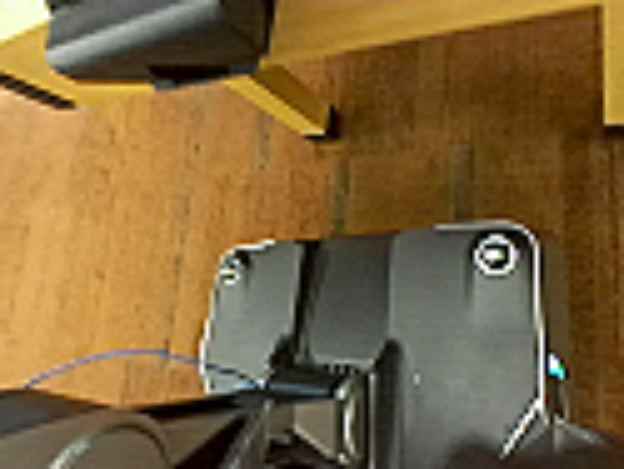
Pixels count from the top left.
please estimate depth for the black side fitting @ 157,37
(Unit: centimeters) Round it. About 35 centimeters.
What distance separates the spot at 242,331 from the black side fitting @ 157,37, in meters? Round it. Estimated: 0.63 meters.
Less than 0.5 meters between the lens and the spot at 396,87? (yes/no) No
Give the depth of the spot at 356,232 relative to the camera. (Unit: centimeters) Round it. Somewhere near 111 centimeters.
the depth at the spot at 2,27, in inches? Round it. Depth: 21 inches.
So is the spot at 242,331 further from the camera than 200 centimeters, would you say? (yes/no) No
